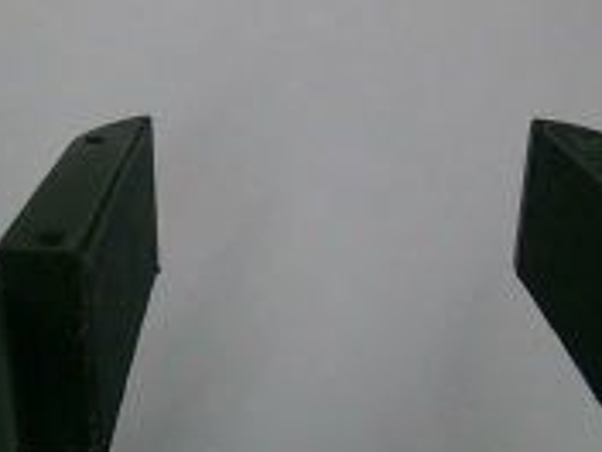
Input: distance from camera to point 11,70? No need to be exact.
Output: 16 cm.
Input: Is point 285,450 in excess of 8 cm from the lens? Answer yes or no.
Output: Yes.
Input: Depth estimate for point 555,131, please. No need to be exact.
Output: 10 cm.
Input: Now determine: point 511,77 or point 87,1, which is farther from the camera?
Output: Point 511,77.
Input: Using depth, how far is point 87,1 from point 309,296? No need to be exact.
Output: 9 cm.
